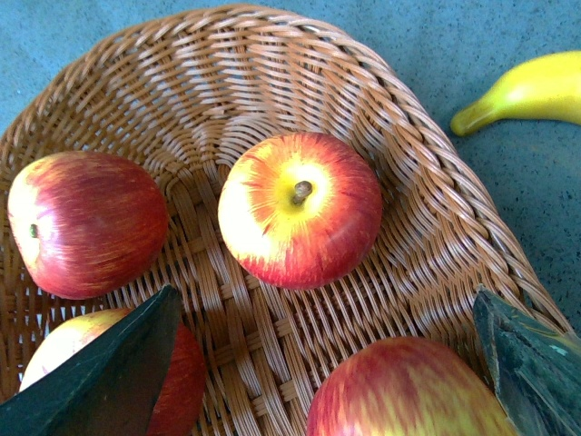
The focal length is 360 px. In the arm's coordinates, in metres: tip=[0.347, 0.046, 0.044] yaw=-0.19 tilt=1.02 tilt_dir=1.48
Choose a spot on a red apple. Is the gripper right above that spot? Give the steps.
Red apple: pixel (300, 206)
Going straight down, the gripper lands at: (332, 352)
Error right in the picture ≈ -0.008 m
Error up in the picture ≈ 0.043 m
Picture right, in the arm's axes = (cos(yaw), sin(yaw)) = (cos(-0.19), sin(-0.19)) = (0.982, -0.189)
Picture up, in the arm's axes = (-sin(yaw), cos(yaw)) = (0.189, 0.982)
Move = error right × picture right + error up × picture up = -0.008 × (0.982, -0.189) + 0.043 × (0.189, 0.982) = (0.000, 0.044) m
Goal = tip + move = (0.347, 0.046) + (0.000, 0.044) = (0.347, 0.090) m
Distance to move = √(0.000² + 0.044²) = 0.044 m
Lined up (within 0.02 m)? 0.044 ≥ 0.02, so no
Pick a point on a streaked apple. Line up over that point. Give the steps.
Streaked apple: pixel (406, 386)
Going straight down, the gripper lands at: (332, 352)
Error right in the picture ≈ 0.023 m
Error up in the picture ≈ -0.021 m
Picture right, in the arm's axes = (cos(yaw), sin(yaw)) = (cos(-0.19), sin(-0.19)) = (0.982, -0.189)
Picture up, in the arm's axes = (-sin(yaw), cos(yaw)) = (0.189, 0.982)
Move = error right × picture right + error up × picture up = 0.023 × (0.982, -0.189) + (-0.021) × (0.189, 0.982) = (0.019, -0.025) m
Goal = tip + move = (0.347, 0.046) + (0.019, -0.025) = (0.366, 0.021) m
Distance to move = √(0.019² + (-0.025)²) = 0.031 m
Lined up before moving (within 0.02 m)? 0.031 ≥ 0.02, so no
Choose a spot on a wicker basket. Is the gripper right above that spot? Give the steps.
Wicker basket: pixel (174, 94)
Going straight down, the gripper lands at: (332, 352)
Error right in the picture ≈ -0.097 m
Error up in the picture ≈ 0.160 m
Picture right, in the arm's axes = (cos(yaw), sin(yaw)) = (cos(-0.19), sin(-0.19)) = (0.982, -0.189)
Picture up, in the arm's axes = (-sin(yaw), cos(yaw)) = (0.189, 0.982)
Move = error right × picture right + error up × picture up = -0.097 × (0.982, -0.189) + 0.160 × (0.189, 0.982) = (-0.065, 0.175) m
Goal = tip + move = (0.347, 0.046) + (-0.065, 0.175) = (0.282, 0.221) m
Distance to move = √((-0.065)² + 0.175²) = 0.187 m
Lined up (within 0.02 m)? 0.187 ≥ 0.02, so no
